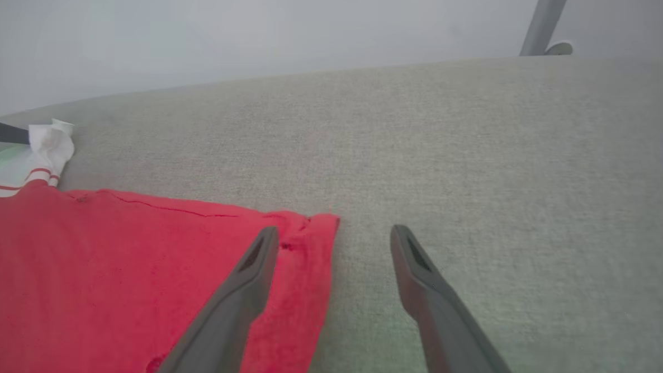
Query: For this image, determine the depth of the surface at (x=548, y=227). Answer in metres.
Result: 0.165 metres from the camera.
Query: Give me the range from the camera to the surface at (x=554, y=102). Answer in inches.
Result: Depth: 9.1 inches.
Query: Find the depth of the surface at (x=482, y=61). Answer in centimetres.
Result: Around 28.2 centimetres.
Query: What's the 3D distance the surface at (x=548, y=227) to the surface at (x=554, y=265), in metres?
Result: roughly 0.024 metres
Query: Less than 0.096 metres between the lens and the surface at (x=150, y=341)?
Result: No
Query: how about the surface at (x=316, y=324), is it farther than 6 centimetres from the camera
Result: Yes
